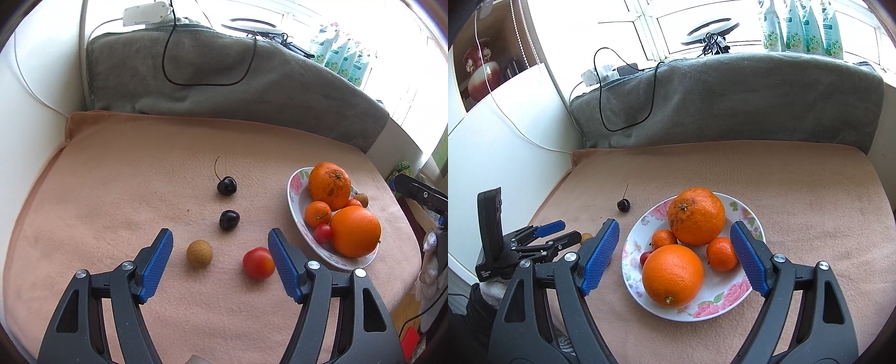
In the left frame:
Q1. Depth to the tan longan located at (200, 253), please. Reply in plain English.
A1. I'd say 0.148 metres.

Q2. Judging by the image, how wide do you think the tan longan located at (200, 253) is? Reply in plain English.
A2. Probably around 0.025 metres.

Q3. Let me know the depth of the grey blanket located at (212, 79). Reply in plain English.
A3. Looks like 0.273 metres.

